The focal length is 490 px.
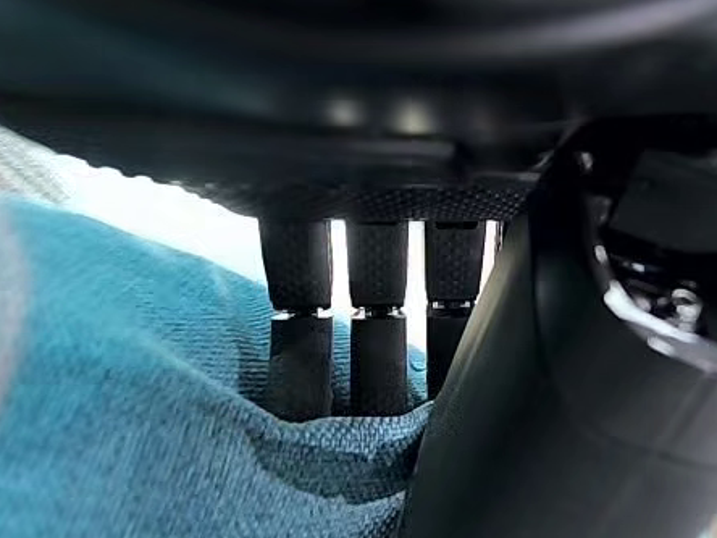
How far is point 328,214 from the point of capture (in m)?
0.10

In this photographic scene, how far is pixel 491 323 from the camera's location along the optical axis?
0.08 metres

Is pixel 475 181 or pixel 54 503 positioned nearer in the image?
pixel 475 181

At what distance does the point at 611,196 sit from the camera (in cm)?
6.1

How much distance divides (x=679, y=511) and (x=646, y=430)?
0.055ft

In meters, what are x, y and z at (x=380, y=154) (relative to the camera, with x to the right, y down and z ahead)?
(0.003, -0.015, 0.067)

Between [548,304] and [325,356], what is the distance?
72 mm

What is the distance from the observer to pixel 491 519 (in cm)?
8.0

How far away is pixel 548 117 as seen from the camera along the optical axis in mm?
58

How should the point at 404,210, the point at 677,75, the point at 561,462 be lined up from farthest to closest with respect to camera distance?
the point at 404,210, the point at 561,462, the point at 677,75

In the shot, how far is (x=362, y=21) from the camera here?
0.05 m

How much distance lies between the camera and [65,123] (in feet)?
0.22

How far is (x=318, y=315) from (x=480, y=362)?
0.182 feet

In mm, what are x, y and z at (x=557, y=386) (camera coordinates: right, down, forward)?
(28, 17, 66)

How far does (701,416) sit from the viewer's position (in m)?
0.06

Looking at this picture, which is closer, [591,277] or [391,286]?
[591,277]

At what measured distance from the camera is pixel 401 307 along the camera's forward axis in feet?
0.42

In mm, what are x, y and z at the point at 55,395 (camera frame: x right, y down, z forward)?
(-66, 28, 121)

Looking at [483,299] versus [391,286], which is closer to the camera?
[483,299]

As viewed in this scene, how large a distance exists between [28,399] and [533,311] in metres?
0.11

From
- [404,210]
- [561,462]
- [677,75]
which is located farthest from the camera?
[404,210]

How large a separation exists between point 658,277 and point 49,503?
121 millimetres

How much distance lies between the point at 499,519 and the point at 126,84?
82mm
